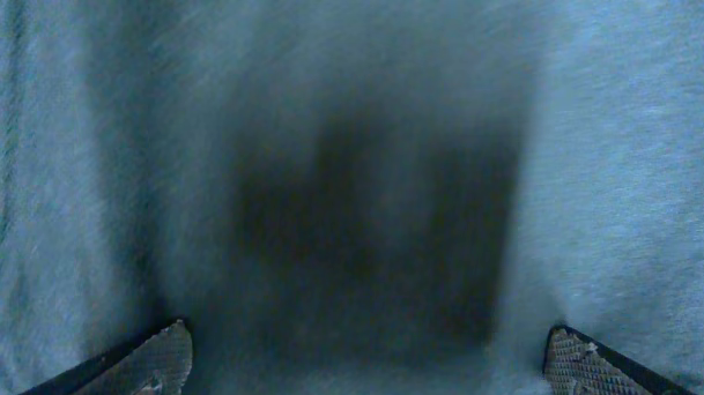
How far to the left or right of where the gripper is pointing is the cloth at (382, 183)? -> 0.3 centimetres to the right or so.
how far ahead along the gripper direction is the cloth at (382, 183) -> The cloth at (382, 183) is 1.0 centimetres ahead.
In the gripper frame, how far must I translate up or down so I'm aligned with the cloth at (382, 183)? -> Target offset 3.9 centimetres up.
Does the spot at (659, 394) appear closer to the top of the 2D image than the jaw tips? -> No.
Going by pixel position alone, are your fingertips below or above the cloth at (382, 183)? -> In the photo, the fingertips are below the cloth at (382, 183).
